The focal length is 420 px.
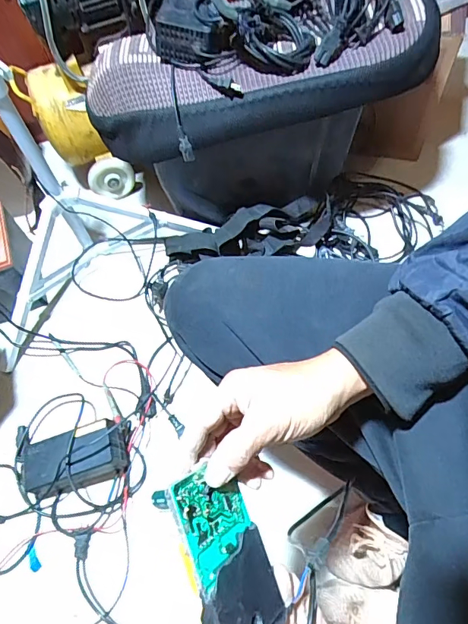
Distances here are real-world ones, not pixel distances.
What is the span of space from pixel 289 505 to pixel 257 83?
0.702 metres

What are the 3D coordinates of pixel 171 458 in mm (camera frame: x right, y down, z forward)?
(-111, 259, 752)

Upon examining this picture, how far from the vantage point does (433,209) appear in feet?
3.207

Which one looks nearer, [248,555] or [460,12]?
[248,555]

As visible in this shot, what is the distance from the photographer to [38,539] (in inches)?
27.92

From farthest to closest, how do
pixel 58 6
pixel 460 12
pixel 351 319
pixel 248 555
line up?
pixel 460 12 > pixel 58 6 > pixel 351 319 > pixel 248 555

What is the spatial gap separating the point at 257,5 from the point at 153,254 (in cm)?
52.0

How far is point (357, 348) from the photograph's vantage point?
33.4 cm

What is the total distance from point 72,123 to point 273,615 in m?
0.927

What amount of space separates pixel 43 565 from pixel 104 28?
961mm

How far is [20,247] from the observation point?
908 mm

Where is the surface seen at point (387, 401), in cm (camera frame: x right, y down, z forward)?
(12.1, 7.0, 33.4)

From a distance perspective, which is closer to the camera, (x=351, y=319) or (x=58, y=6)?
(x=351, y=319)

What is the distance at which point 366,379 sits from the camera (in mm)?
331

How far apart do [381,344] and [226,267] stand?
0.613 ft

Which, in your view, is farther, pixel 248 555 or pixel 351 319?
pixel 351 319

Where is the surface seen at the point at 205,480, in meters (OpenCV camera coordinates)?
(-0.021, 0.127, 0.320)

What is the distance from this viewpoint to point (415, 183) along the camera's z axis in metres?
1.109

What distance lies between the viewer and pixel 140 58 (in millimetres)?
703

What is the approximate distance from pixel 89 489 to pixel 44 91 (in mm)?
803

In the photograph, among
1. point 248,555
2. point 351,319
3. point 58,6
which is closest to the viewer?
point 248,555

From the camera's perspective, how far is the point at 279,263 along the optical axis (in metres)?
0.445

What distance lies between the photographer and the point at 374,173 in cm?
106.9
